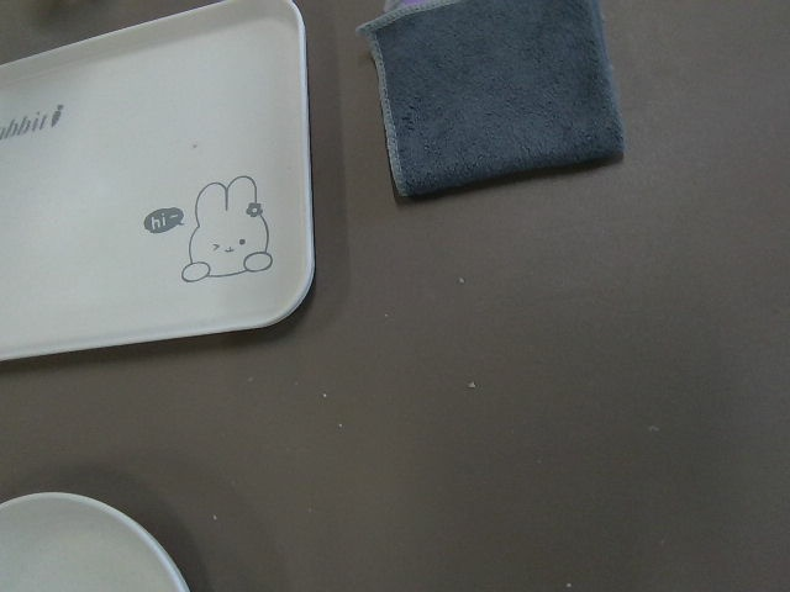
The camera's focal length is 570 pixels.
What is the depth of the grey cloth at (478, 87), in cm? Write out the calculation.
Real size ≈ 12.4 cm
Endpoints: (382, 106), (609, 62)
Size in the image = sqrt((609 - 382)^2 + (106 - 62)^2) = 231 px
Distance from the camera = focal length * real size / size in the image = 570 * 12.4 / 231 = 30.6 cm
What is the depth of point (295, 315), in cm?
32.5
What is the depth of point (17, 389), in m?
0.363
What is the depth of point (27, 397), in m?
0.359
